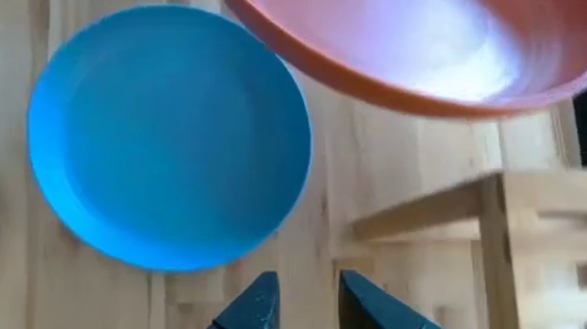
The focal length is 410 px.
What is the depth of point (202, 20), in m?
0.31
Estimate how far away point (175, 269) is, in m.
0.28
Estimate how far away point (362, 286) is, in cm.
9.4
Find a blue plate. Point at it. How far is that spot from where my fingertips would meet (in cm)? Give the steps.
Where the fingertips would meet: pixel (312, 289), depth ≈ 10.9 cm
Blue plate: pixel (169, 122), depth ≈ 31.7 cm
Forward = object depth - fingertip depth = 31.7 - 10.9 = 20.8 cm
Right of the fingertips ≈ -9.1 cm
Down from the fingertips ≈ -9.5 cm
Straight-line distance = √(forward² + right² + down²) = √(20.8² + (-9.1)² + (-9.5)²) = 24.6 cm
